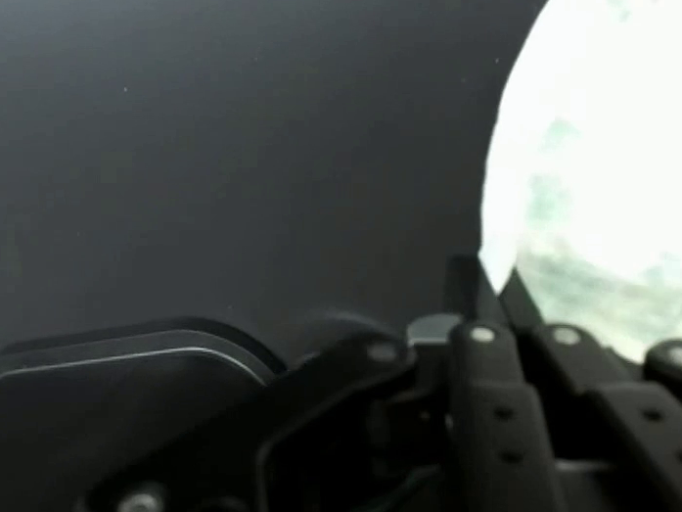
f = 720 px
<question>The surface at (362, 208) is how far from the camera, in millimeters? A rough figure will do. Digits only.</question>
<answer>396</answer>
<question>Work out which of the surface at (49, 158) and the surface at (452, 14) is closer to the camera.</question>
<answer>surface at (452, 14)</answer>
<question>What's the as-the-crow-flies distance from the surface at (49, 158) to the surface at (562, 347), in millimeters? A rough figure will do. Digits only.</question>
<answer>400</answer>
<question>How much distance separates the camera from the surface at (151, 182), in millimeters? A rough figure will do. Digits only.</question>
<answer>433</answer>
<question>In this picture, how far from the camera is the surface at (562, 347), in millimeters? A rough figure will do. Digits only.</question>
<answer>124</answer>
